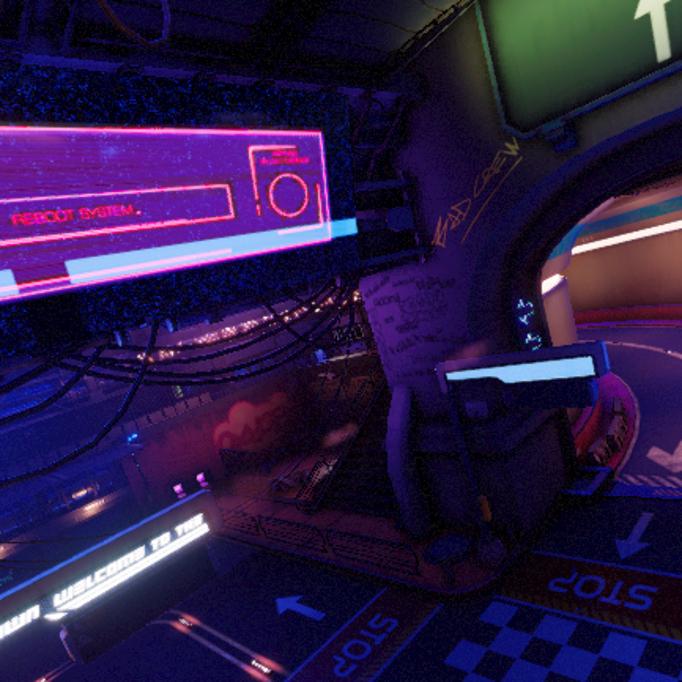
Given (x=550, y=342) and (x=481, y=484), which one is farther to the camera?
(x=550, y=342)

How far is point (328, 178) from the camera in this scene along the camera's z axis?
1363 cm

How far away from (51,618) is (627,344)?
4335 cm

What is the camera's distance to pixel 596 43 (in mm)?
11916

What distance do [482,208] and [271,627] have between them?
1587cm

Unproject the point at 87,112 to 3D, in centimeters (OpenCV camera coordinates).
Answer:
(-423, -380, 969)

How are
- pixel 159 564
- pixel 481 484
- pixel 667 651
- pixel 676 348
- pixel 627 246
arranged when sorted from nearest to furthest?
1. pixel 159 564
2. pixel 667 651
3. pixel 481 484
4. pixel 676 348
5. pixel 627 246

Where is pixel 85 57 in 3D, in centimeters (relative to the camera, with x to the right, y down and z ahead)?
(-425, -474, 981)

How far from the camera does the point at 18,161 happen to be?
909 cm

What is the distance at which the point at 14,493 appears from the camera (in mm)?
25488

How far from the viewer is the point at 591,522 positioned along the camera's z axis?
55.6 feet

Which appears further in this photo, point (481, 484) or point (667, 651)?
point (481, 484)

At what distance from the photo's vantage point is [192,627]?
62.2 feet

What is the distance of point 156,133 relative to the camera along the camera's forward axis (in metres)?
10.5

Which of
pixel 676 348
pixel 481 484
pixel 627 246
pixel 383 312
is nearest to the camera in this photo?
pixel 481 484

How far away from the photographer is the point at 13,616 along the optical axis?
7.82 m

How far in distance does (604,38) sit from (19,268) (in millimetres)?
12911

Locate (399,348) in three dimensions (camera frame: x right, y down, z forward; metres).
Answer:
(2.39, 0.40, 19.73)

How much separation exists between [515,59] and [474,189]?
11.4ft

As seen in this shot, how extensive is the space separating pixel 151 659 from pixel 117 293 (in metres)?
14.7

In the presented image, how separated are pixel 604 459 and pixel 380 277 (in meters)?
12.6

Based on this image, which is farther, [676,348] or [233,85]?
[676,348]

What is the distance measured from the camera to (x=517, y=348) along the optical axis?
1879 cm
